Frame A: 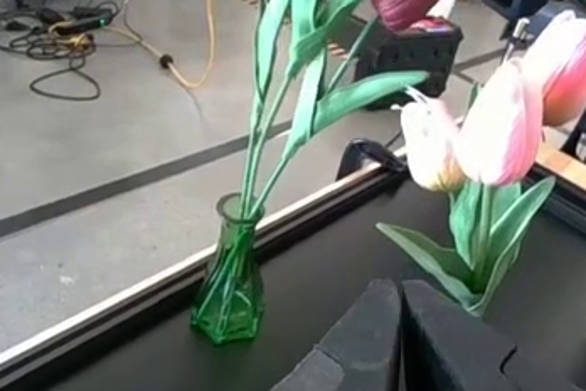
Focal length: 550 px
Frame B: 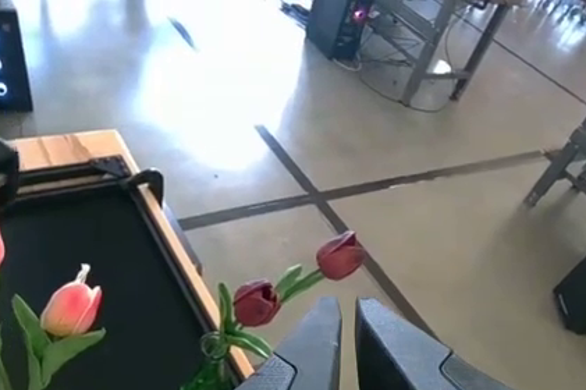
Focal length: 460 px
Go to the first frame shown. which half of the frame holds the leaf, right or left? Right
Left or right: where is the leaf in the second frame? Left
